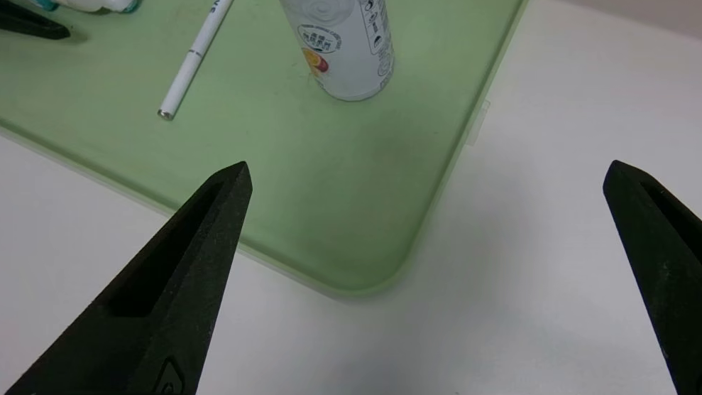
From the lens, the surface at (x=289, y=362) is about 25cm away.
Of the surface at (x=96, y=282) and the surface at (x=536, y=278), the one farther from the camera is the surface at (x=96, y=282).
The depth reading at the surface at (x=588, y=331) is 22cm.
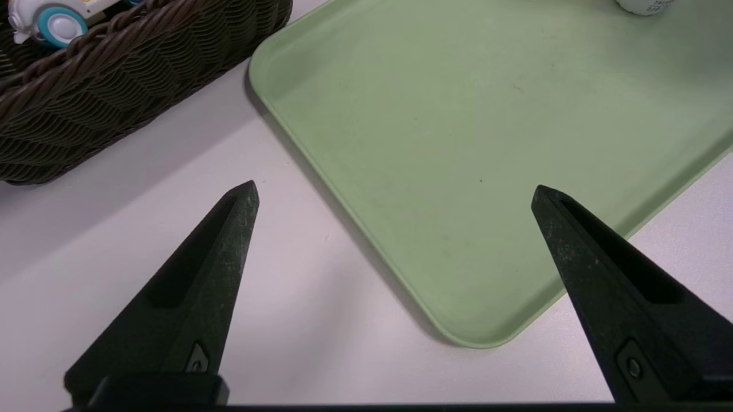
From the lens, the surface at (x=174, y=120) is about 27cm away.
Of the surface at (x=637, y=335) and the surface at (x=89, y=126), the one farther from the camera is the surface at (x=89, y=126).
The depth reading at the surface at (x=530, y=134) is 26cm.
